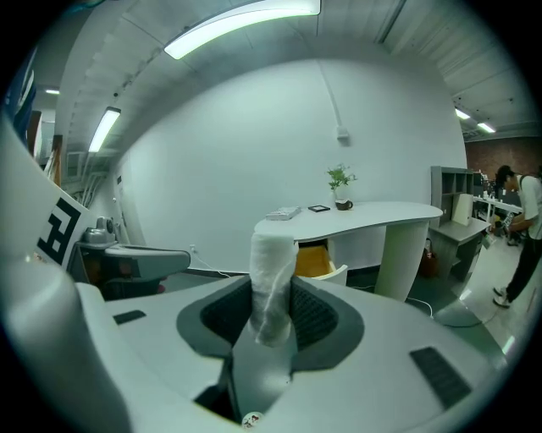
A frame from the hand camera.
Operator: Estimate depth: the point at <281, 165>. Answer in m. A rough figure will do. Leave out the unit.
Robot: 1.02
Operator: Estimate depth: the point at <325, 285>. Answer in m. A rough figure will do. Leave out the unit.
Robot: 0.08
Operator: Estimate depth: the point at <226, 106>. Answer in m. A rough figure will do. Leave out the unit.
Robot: 0.96
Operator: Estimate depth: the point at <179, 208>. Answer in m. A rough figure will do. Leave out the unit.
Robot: 1.33
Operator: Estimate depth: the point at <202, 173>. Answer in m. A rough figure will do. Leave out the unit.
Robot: 1.17
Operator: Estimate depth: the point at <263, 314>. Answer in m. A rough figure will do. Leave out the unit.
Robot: 0.09
